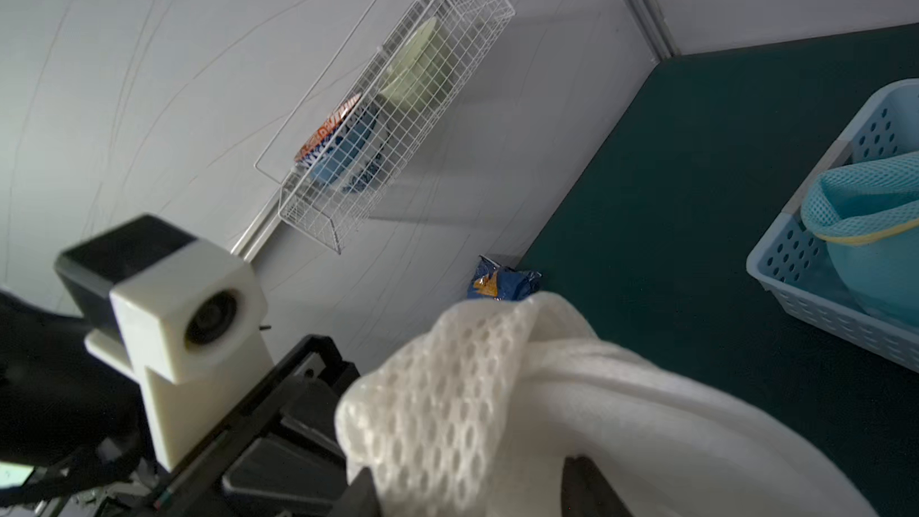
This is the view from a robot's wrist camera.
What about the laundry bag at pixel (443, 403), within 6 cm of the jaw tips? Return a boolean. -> True
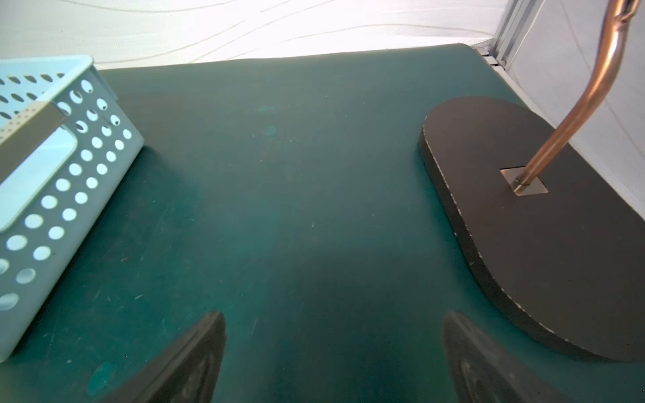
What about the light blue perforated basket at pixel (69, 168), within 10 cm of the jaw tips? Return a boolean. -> False
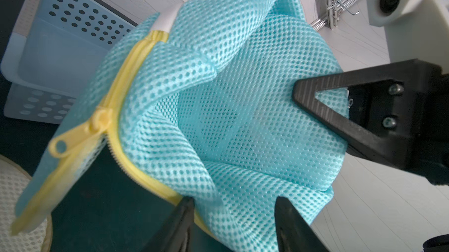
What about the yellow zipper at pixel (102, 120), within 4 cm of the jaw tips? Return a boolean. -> False
